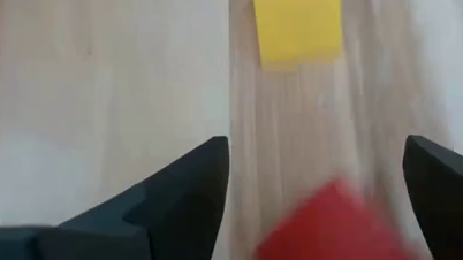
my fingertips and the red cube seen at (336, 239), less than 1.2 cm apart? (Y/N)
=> N
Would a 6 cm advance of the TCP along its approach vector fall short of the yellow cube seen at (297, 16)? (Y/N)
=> N
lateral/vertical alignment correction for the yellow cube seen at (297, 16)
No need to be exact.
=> 1 cm to the left and 3 cm up to line up with the yellow cube seen at (297, 16).
